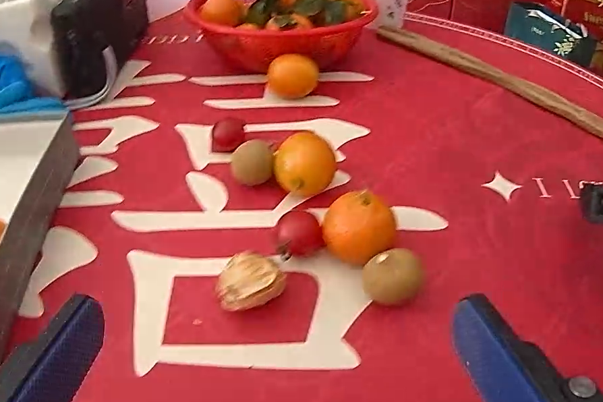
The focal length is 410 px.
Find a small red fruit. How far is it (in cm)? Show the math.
Pixel: (299, 235)
Edges: (295, 209), (301, 256)
Size in the image = sqrt((301 - 295)**2 + (256 - 209)**2) = 47 px
Physical size ~ 2.3 cm
Depth = focal length * physical size / size in the image = 410 * 2.3 / 47 = 20.1 cm
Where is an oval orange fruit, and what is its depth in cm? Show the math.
Pixel: (359, 223)
Edges: (326, 246), (390, 208)
Size in the image = sqrt((390 - 326)**2 + (246 - 208)**2) = 74 px
Physical size ~ 3.4 cm
Depth = focal length * physical size / size in the image = 410 * 3.4 / 74 = 18.8 cm
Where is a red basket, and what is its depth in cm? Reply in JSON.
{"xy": [251, 49], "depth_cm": 30.6}
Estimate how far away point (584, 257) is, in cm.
18.9
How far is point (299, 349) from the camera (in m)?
0.165
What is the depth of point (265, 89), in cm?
32.1
